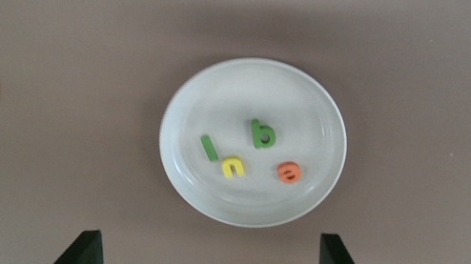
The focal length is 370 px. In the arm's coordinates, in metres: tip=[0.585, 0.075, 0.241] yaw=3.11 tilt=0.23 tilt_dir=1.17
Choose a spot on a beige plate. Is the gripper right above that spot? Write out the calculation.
Beige plate: at (246, 95)
Going straight down, the gripper lands at: (244, 88)
Error right in the picture ≈ 0.001 m
Error up in the picture ≈ -0.008 m
Picture right, in the arm's axes = (cos(yaw), sin(yaw)) = (cos(3.11), sin(3.11)) = (-1.000, 0.032)
Picture up, in the arm's axes = (-sin(yaw), cos(yaw)) = (-0.032, -1.000)
Move = error right × picture right + error up × picture up = 0.001 × (-1.000, 0.032) + (-0.008) × (-0.032, -1.000) = (-0.001, 0.008) m
New position = tip + move = (0.585, 0.075) + (-0.001, 0.008) = (0.584, 0.083) m
Distance to move = √((-0.001)² + 0.008²) = 0.008 m
Lined up (within 0.02 m)? 0.008 < 0.02, so yes
